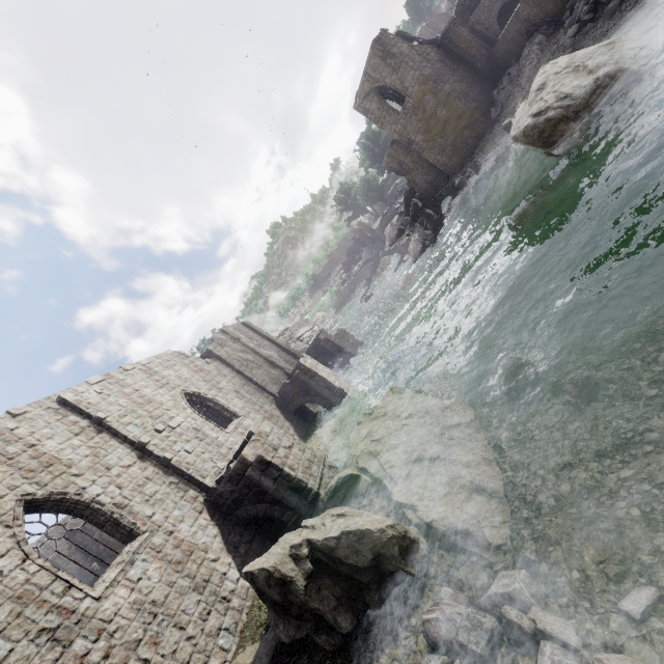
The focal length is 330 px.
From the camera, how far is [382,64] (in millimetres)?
26719

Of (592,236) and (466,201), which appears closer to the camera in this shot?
(592,236)

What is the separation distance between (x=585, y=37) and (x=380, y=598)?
2563 centimetres

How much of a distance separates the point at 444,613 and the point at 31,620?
8544 millimetres

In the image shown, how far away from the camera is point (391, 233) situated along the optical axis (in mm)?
42969

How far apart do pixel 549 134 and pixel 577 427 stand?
11.9 meters

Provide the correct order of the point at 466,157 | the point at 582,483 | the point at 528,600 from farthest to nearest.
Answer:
the point at 466,157
the point at 582,483
the point at 528,600

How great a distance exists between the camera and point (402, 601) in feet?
21.2

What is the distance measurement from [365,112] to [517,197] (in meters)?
19.4

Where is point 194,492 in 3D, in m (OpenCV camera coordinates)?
(-5.03, 5.87, 12.15)

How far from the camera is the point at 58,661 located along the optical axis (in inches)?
268

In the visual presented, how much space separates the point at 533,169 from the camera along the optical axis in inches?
698

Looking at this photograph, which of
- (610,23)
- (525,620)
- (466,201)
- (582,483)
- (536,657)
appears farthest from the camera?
(466,201)

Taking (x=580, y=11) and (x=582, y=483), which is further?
(x=580, y=11)

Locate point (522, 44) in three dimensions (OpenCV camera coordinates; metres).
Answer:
(13.21, -19.97, 23.03)

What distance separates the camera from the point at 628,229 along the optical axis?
30.4 feet

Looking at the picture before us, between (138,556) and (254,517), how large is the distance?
4073 mm

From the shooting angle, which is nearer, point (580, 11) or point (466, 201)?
point (580, 11)

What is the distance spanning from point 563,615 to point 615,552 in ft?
3.62

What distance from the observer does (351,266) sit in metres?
74.8

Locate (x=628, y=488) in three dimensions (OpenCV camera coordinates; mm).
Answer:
(4430, 2335, 4965)

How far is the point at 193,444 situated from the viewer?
1416 centimetres

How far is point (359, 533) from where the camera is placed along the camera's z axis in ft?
21.3
